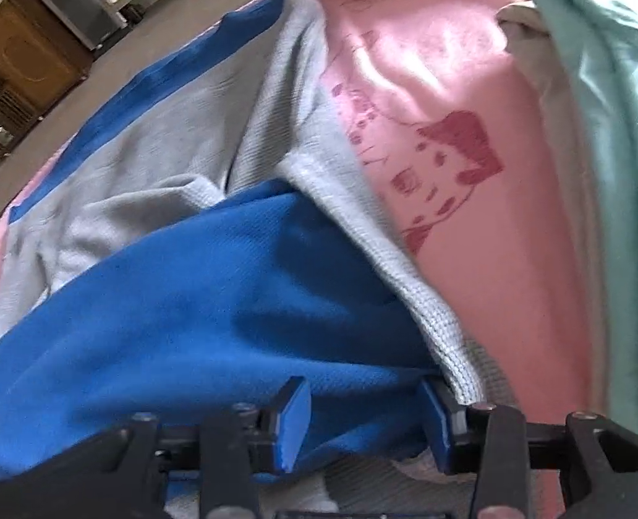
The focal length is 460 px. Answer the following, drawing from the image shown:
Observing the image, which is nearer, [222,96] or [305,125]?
[305,125]

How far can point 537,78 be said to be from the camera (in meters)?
0.190

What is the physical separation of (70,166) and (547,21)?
48.1 centimetres

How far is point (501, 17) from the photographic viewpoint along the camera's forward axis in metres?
0.217

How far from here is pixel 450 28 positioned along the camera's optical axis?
283mm

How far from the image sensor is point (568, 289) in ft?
0.557

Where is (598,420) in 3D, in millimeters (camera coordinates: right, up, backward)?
(57, -33, -78)

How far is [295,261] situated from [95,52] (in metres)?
2.367

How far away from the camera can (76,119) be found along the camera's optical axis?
5.717 feet

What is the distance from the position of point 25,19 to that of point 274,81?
212.5 cm

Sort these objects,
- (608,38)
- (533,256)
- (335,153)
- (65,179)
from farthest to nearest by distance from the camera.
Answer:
(65,179) → (335,153) → (533,256) → (608,38)

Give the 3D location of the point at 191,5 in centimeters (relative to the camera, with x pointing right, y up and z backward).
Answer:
(-57.5, 109.8, -172.3)

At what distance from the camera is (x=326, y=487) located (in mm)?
168

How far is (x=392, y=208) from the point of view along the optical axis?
0.766 feet

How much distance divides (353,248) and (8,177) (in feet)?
7.918

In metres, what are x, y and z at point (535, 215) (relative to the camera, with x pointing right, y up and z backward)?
(0.098, 0.021, -0.193)

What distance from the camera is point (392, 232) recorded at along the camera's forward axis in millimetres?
210

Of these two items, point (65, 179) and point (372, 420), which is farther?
point (65, 179)

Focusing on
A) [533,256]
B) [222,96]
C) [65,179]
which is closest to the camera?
[533,256]

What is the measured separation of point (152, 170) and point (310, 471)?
269mm

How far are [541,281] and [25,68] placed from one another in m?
2.421

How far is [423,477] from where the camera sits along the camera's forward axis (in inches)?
6.06
